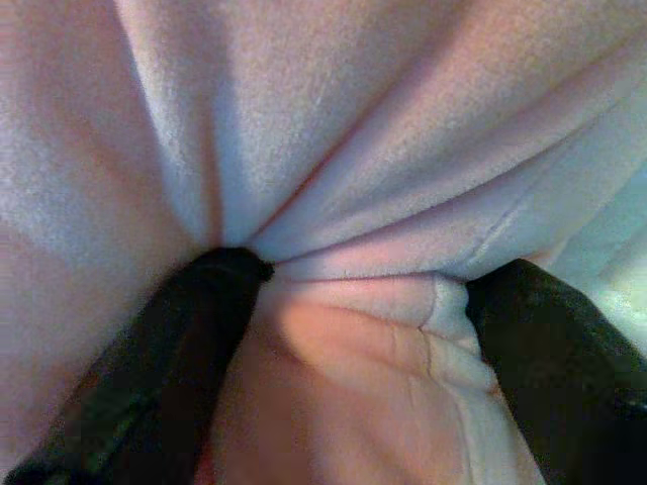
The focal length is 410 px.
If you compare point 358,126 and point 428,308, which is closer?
point 358,126

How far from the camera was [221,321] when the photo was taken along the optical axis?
3.19 inches

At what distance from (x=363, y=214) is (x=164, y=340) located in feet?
0.129

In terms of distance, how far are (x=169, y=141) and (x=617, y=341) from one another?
0.246 ft

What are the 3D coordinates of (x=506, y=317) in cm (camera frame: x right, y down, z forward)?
(3.8, 1.6, 8.5)

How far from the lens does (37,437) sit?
72 mm

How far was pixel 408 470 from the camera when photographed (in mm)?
74

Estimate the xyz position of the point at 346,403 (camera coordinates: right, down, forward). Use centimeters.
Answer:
(0.4, 3.1, 7.8)

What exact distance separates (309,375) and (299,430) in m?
0.010

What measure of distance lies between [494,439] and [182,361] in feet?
0.203

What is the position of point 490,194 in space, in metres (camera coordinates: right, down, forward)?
(0.030, -0.008, 0.073)

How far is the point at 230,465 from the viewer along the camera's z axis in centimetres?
7.4

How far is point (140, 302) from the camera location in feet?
0.246

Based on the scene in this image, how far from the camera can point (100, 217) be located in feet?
0.202

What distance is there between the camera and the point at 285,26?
0.170 feet

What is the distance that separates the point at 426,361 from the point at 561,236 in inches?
1.46

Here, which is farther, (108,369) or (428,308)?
(428,308)

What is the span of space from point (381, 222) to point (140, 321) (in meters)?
0.045

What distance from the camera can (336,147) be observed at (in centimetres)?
6.3

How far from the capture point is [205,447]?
75mm

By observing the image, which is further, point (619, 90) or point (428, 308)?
point (428, 308)
